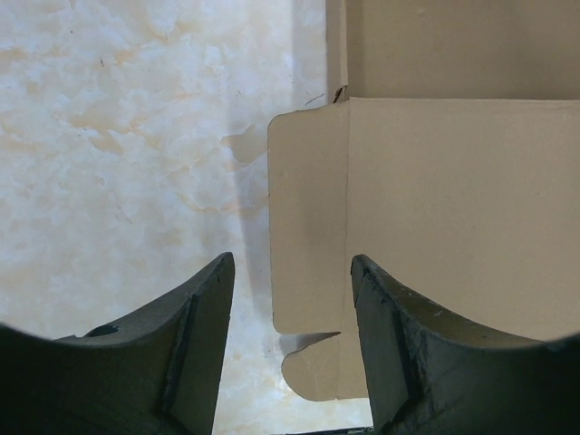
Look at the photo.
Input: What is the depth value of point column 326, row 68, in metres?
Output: Looks like 0.297 m.
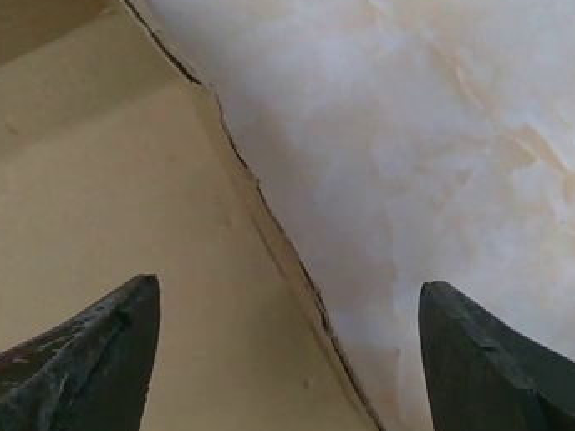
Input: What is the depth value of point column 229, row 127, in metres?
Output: Looks like 0.204 m.
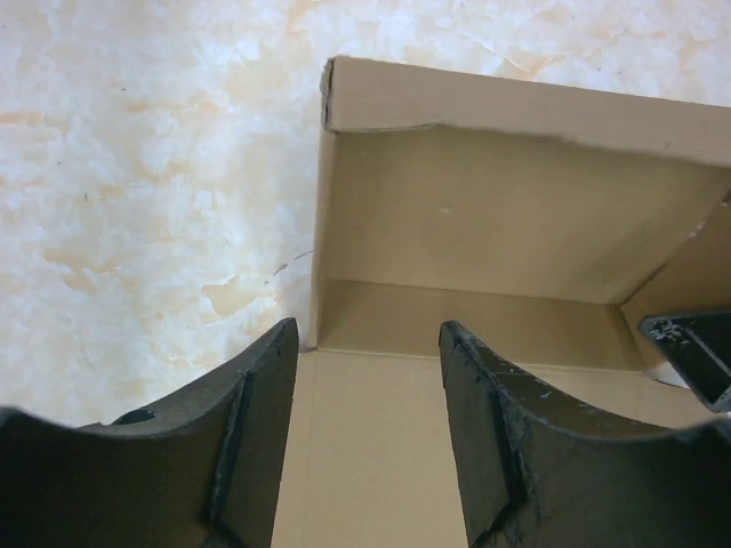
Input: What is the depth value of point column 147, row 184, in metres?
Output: Looks like 0.350 m.
